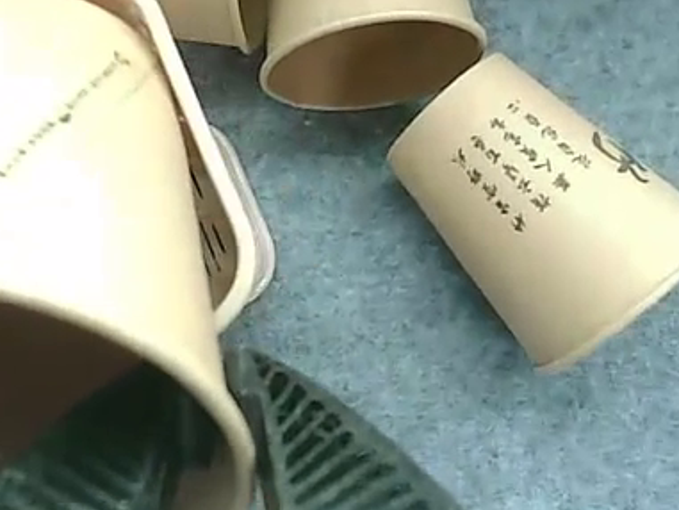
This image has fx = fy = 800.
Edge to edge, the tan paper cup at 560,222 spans 60 mm.
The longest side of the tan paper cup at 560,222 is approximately 88 mm.
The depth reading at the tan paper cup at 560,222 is 237 mm.
